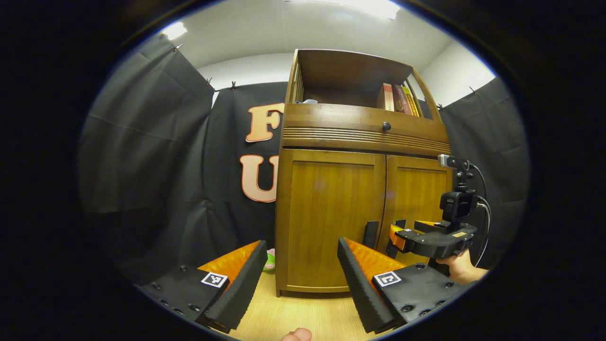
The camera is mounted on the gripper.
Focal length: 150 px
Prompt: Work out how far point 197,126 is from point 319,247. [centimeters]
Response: 106.0

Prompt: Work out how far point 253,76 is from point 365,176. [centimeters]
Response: 131.9

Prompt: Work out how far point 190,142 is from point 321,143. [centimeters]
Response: 85.9

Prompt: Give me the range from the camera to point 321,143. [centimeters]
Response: 37.5

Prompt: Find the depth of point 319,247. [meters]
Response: 0.357

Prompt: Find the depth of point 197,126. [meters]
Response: 0.808

